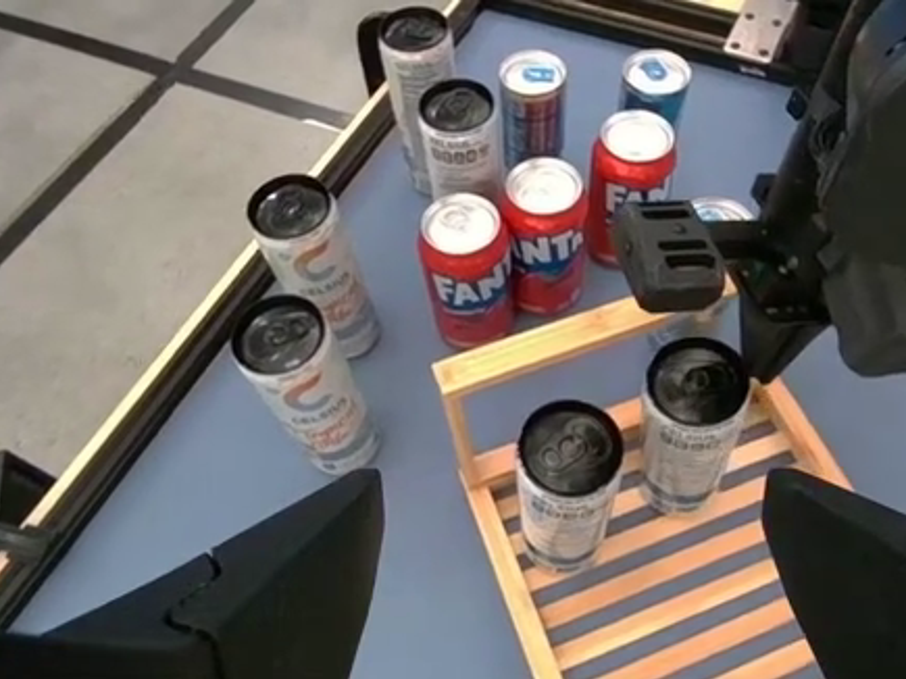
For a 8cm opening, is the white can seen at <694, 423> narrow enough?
yes
